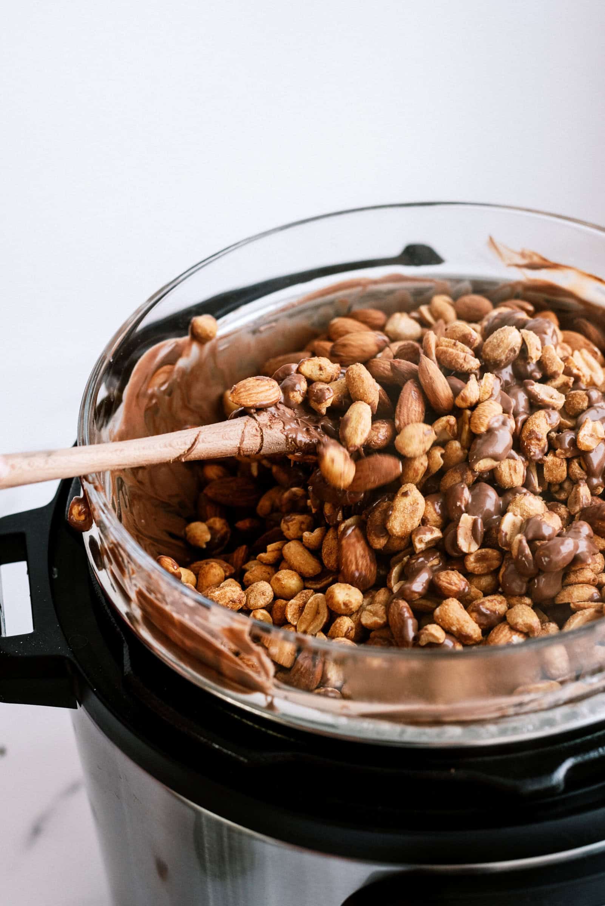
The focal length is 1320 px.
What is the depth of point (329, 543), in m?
0.455
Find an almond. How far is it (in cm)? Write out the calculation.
Position in the image: (356, 559)
Edge pixels: (349, 526), (363, 591)
Span in pixels = sqrt((363 - 349)**2 + (591 - 526)**2) = 66 px
Real span ~ 2.2 cm
Distance from the camera = focal length * real span / span in pixels = 1320 * 2.2 / 66 = 44.0 cm
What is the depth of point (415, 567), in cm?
43.2
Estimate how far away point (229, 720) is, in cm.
41.3
